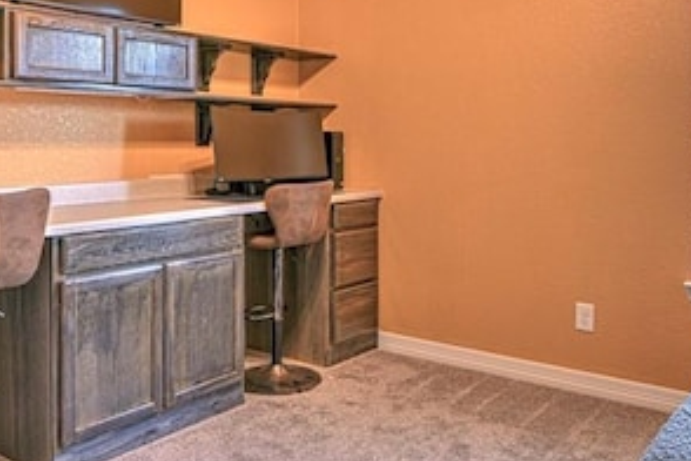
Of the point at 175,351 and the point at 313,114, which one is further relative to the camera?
the point at 313,114

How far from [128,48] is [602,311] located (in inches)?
95.5

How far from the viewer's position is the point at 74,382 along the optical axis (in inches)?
97.9

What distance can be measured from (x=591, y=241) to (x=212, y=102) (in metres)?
1.99

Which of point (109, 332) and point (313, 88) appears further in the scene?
point (313, 88)

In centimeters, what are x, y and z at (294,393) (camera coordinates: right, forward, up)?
(-23, 330, -74)

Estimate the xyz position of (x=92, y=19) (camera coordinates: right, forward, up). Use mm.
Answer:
(-1050, 2809, 879)

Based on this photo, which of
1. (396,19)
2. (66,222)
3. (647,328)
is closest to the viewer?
(66,222)

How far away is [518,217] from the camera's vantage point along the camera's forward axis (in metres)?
3.42

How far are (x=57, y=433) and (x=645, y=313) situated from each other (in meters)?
2.42

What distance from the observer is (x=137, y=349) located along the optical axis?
2.70 metres

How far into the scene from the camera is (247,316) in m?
3.42

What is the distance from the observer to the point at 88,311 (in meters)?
2.52

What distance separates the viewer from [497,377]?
3526mm

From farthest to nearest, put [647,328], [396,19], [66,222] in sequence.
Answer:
[396,19], [647,328], [66,222]

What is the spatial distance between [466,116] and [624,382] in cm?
145

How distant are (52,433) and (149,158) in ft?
4.63

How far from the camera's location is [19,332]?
2524mm

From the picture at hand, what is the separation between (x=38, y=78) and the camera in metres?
2.62

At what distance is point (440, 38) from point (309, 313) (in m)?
1.61

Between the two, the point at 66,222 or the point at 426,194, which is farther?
the point at 426,194

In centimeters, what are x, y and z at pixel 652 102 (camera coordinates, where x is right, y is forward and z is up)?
(133, 298, 56)

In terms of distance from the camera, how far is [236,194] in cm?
353
